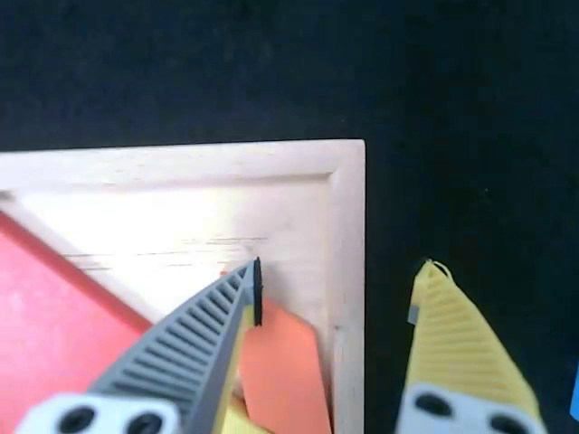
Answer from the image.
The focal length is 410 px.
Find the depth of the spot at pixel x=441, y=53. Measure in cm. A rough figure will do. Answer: Around 12 centimetres.
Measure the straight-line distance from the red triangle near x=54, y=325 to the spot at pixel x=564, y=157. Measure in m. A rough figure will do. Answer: Around 0.17 metres.
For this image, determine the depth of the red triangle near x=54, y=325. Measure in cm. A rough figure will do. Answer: Around 12 centimetres.
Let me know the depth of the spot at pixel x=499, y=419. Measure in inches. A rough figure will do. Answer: Around 3 inches.
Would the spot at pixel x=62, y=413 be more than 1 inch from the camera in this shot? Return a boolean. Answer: True
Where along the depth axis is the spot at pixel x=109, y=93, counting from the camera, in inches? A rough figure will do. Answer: Around 4 inches.
